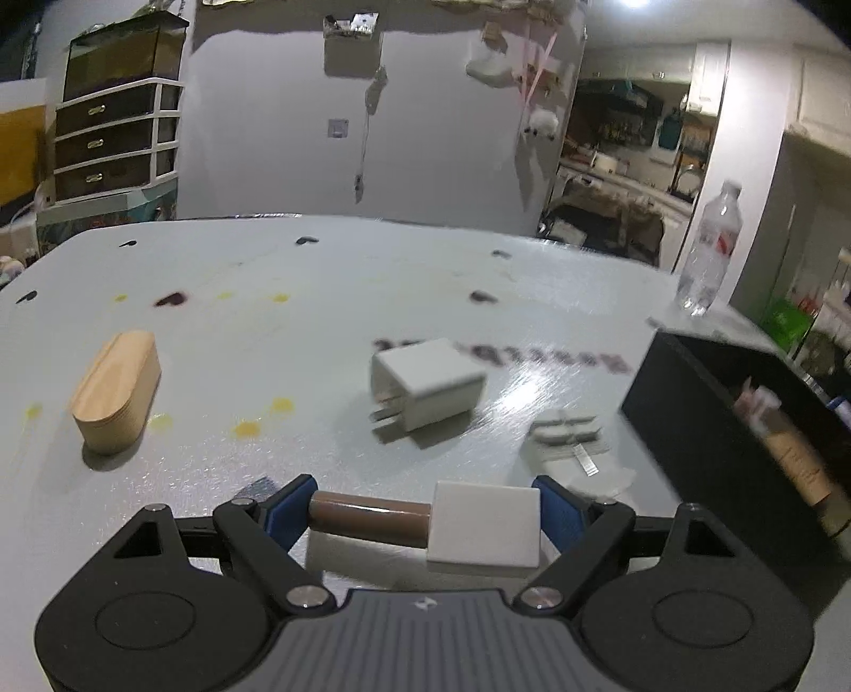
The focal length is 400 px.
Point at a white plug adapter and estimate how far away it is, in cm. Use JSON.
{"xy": [428, 384], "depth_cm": 20.4}
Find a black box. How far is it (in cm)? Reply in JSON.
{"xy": [708, 426], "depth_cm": 18.0}
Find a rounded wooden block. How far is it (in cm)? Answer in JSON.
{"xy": [117, 392], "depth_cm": 16.0}
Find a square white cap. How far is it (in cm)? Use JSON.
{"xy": [485, 525], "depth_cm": 12.0}
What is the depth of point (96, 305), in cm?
26.2
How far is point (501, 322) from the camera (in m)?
0.34
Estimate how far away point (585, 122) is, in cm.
266.1
